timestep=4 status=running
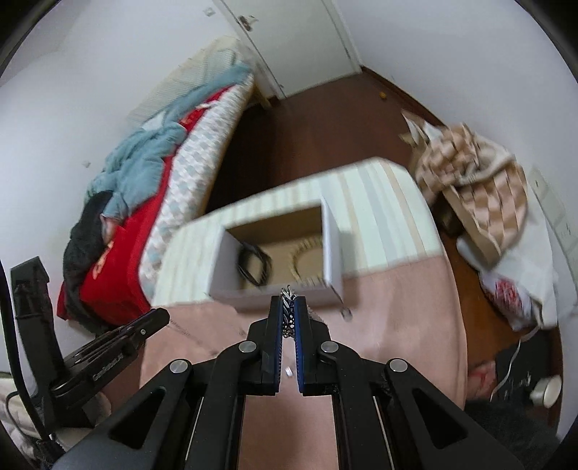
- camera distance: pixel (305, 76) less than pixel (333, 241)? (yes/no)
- no
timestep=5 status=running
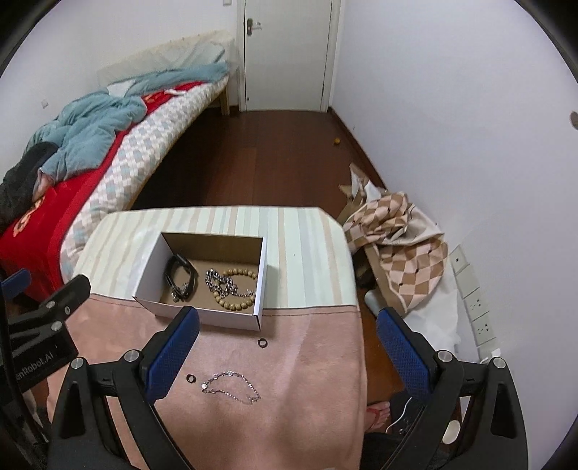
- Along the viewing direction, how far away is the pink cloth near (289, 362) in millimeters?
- I'd say 280 millimetres.
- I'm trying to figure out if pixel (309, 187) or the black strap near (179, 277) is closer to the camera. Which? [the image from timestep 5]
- The nearer one is the black strap near (179, 277).
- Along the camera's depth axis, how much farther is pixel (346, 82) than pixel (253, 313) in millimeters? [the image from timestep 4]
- 1296 millimetres.
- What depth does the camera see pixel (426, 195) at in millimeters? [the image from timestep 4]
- 561 millimetres, roughly.
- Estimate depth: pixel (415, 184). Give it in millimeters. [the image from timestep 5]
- It's 862 millimetres away.
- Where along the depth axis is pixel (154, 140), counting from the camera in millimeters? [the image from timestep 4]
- Somewhere near 874 millimetres.
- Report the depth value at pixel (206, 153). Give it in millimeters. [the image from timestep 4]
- Roughly 791 millimetres from the viewpoint.
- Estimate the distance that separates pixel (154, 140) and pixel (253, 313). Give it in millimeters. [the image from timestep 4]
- Best guess: 1025 millimetres.
